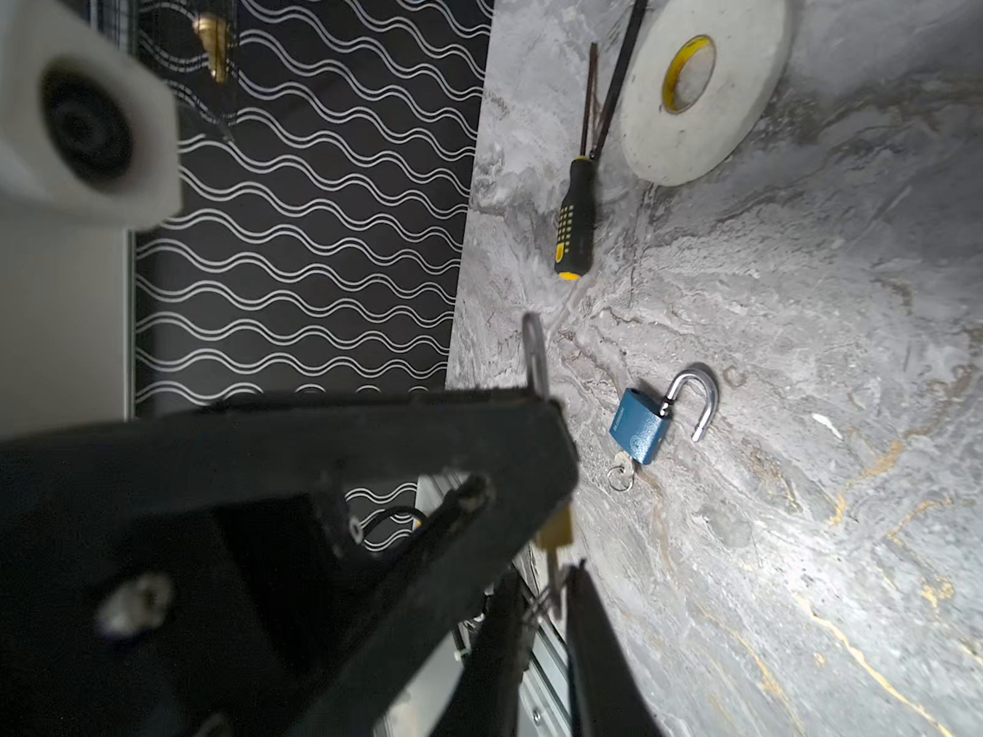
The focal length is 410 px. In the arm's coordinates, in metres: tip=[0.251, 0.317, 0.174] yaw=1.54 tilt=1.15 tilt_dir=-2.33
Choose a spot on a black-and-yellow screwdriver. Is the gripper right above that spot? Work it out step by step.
Black-and-yellow screwdriver: at (572, 217)
Where the gripper would land: (539, 593)
Offset right in the picture: about -0.161 m, after correcting for the viewing angle (in raw pixels, the point is right of the landing spot)
Offset up in the picture: about 0.197 m
Picture right, in the arm's axes = (cos(yaw), sin(yaw)) = (cos(1.54), sin(1.54)) = (0.031, 1.000)
Picture up, in the arm's axes = (-sin(yaw), cos(yaw)) = (-1.000, 0.031)
Move = offset right * picture right + offset up * picture up = -0.161 * (0.031, 1.000) + 0.197 * (-1.000, 0.031) = (-0.202, -0.155) m
Target = tip + move = (0.251, 0.317) + (-0.202, -0.155) = (0.049, 0.162) m
Distance to move = sqrt((-0.202)^2 + (-0.155)^2) = 0.255 m
Lined up (within 0.02 m)? 0.255 >= 0.02, so no
